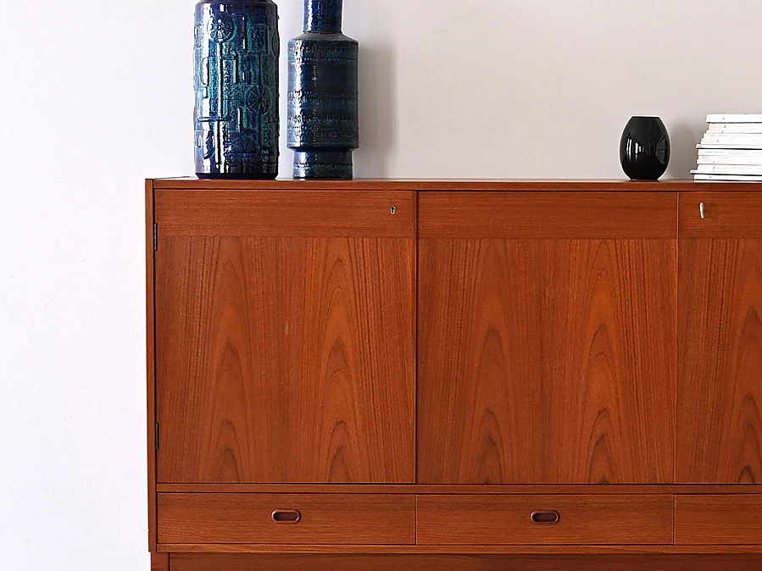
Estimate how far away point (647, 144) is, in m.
2.869
